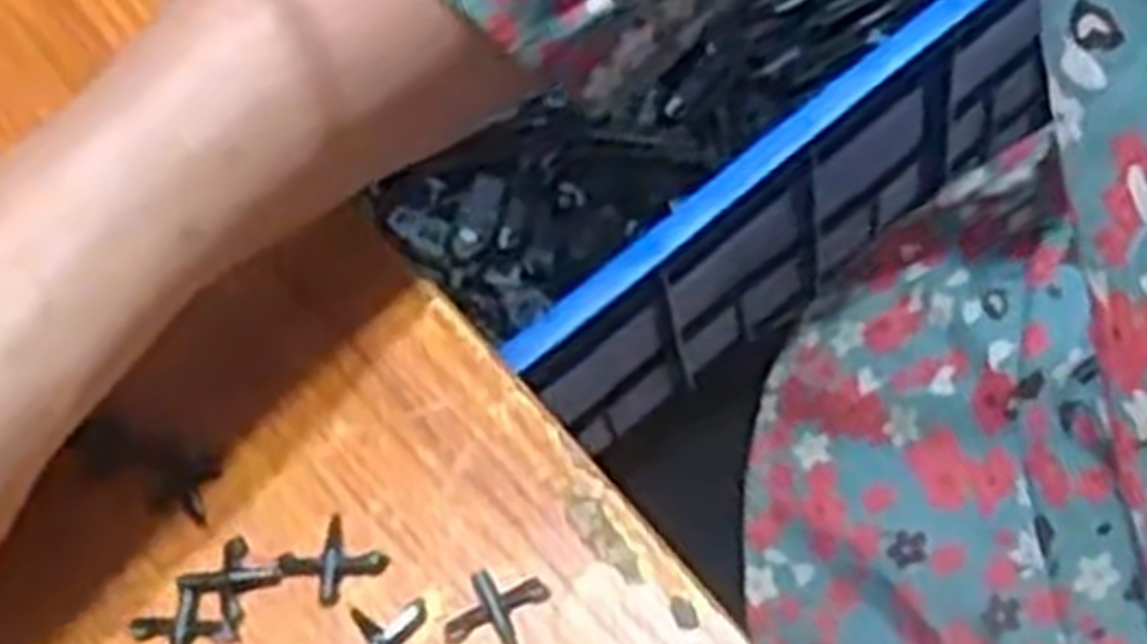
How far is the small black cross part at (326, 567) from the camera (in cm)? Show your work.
Endpoints: (277, 568), (388, 557)
Real size ≈ 2.5 cm
Apparent size = sqrt((388 - 277)^2 + (568 - 557)^2) = 112 px
Focal length ≈ 1600 px
Depth = focal length * real size / apparent size = 1600 * 2.5 / 112 = 35.7 cm
